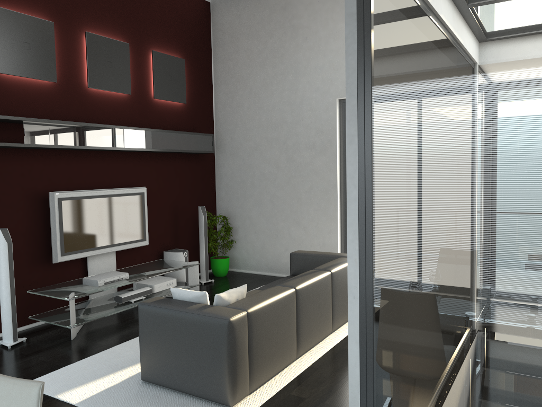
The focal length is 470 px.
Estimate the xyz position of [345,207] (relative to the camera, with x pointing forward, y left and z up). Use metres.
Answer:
(6.94, -1.10, -0.06)

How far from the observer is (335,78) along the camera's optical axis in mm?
6769

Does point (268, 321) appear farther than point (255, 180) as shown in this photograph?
No

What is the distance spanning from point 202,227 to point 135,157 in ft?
4.71

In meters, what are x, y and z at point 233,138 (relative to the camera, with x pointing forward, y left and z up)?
(7.78, 0.62, 1.08)

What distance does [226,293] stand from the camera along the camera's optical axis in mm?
3661

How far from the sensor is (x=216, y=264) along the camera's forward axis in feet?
24.5

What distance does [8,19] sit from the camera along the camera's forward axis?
4922 mm

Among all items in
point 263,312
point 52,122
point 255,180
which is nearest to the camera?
point 263,312

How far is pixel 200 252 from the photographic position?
714 centimetres

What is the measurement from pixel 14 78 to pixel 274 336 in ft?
12.8

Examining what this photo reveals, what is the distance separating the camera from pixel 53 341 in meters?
4.77

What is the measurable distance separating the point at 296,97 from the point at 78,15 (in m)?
3.14

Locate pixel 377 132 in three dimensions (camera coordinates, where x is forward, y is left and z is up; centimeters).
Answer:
(187, -42, 28)

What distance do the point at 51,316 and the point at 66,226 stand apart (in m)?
1.01

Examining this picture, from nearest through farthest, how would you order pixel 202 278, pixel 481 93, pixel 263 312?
pixel 481 93 → pixel 263 312 → pixel 202 278

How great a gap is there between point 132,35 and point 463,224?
5868 millimetres

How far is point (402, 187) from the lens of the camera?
1832 millimetres

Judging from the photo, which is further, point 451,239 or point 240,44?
point 240,44

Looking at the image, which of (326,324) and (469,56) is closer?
(469,56)

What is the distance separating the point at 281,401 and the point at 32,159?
12.5 feet

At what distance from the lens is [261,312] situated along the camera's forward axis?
360 cm

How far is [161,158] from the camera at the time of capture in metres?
6.92
